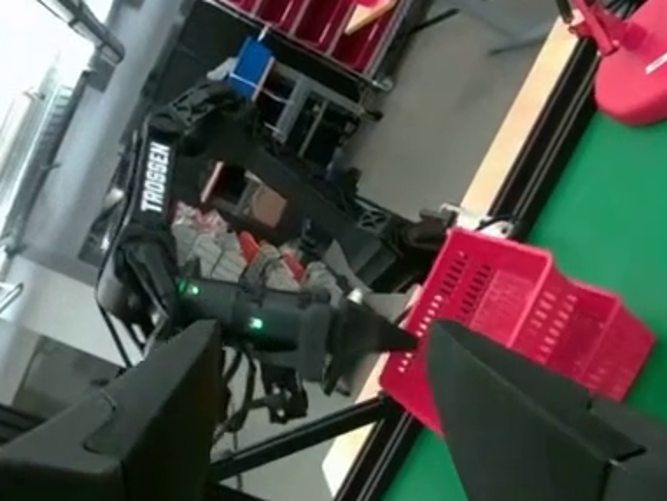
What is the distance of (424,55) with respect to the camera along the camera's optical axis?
391.0cm

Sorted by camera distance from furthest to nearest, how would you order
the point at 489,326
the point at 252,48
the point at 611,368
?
the point at 252,48, the point at 489,326, the point at 611,368

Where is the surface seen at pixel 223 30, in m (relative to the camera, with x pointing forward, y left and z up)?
(4.031, 0.810, 1.600)

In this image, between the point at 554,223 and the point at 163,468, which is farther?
the point at 554,223

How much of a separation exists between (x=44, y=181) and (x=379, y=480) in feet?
13.256

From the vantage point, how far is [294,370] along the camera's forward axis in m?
0.467

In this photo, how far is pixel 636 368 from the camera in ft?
1.475

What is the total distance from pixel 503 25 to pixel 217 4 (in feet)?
6.779

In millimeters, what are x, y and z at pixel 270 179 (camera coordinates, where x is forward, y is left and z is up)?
(630, 72, 79)

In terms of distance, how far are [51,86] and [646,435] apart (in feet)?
14.669

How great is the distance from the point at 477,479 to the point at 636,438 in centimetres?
3.0

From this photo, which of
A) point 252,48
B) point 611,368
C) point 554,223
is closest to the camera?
point 611,368

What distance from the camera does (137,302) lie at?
44.6 cm

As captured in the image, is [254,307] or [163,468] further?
[254,307]

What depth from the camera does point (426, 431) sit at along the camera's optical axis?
66.4 cm

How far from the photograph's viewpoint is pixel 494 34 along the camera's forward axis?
300.1 cm

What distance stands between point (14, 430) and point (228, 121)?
1.287ft

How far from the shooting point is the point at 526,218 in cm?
65.1

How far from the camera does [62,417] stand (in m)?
0.063

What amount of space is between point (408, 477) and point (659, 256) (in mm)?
353

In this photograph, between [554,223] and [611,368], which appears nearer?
[611,368]

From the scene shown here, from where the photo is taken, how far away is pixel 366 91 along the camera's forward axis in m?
4.235

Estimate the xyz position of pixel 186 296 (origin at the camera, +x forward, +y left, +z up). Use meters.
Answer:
(0.454, 0.121, -0.038)
